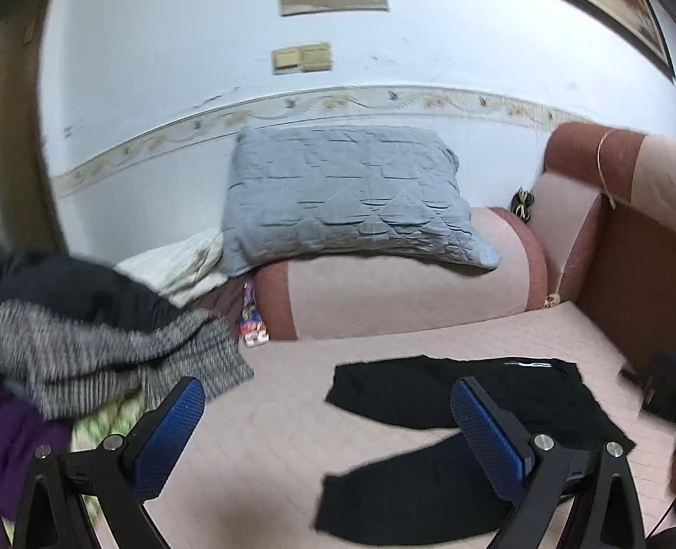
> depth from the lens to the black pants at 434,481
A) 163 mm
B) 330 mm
B) 330 mm
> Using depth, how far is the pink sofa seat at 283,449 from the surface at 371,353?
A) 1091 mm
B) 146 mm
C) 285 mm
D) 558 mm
C) 285 mm
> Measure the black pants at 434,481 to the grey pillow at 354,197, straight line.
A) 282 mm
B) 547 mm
B) 547 mm
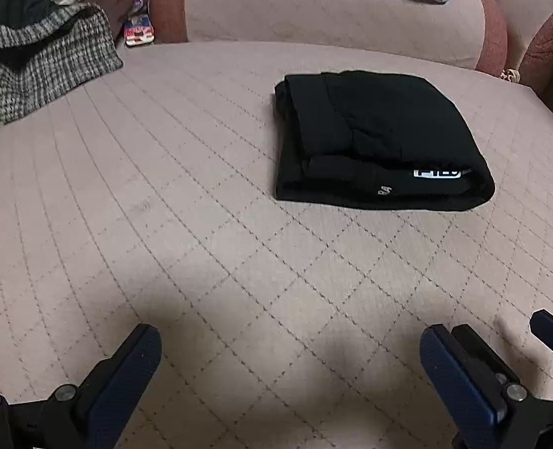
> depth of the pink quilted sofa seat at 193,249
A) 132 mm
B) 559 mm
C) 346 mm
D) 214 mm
D) 214 mm
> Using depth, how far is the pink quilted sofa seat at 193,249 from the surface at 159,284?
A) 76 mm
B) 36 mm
B) 36 mm
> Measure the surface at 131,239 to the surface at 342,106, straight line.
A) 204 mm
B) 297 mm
A) 204 mm
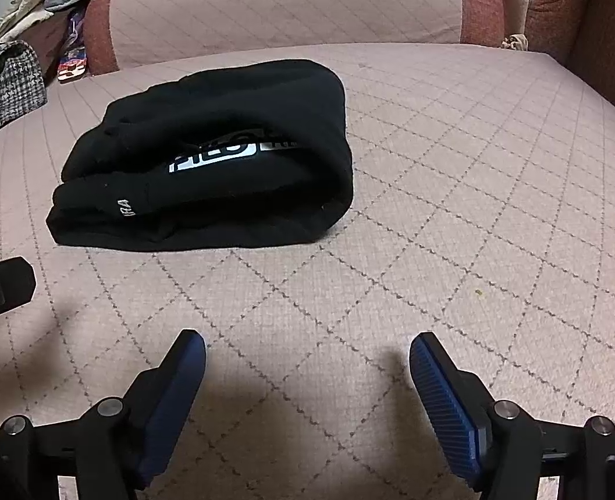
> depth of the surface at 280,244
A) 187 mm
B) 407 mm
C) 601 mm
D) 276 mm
A) 187 mm
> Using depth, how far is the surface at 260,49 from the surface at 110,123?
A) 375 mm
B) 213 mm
A) 375 mm
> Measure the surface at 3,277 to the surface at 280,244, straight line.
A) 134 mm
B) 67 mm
A) 134 mm
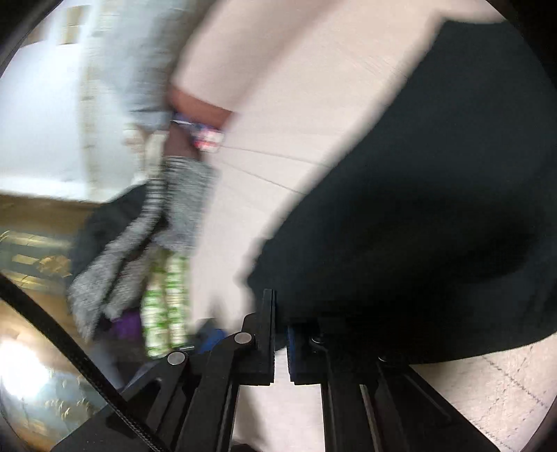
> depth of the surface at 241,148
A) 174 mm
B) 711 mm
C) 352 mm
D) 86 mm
C) 352 mm
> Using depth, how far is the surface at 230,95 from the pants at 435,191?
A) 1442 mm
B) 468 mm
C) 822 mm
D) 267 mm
B) 468 mm
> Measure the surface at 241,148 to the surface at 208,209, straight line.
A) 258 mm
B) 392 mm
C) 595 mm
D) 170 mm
D) 170 mm
